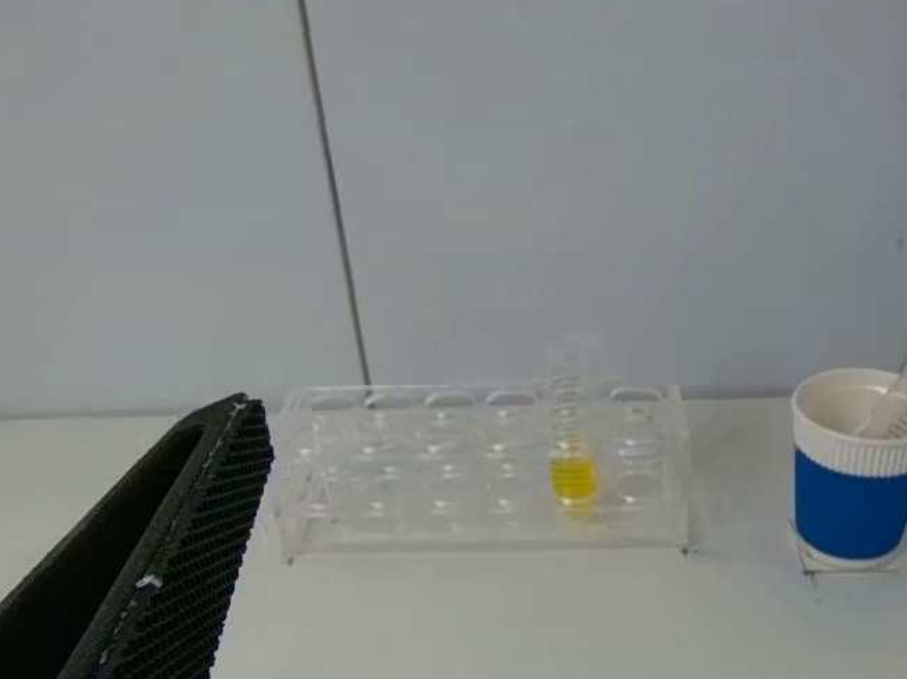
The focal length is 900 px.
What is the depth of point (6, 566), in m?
0.532
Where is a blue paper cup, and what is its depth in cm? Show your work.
Position in the image: (860, 472)
Edge pixels: (868, 369), (868, 567)
Size in the image = 567 - 369 = 198 px
True size ≈ 10.8 cm
Distance from the camera = focal length · true size / size in the image = 900 · 10.8 / 198 = 49.1 cm
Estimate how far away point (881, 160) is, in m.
0.576
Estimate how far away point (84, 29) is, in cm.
53.7
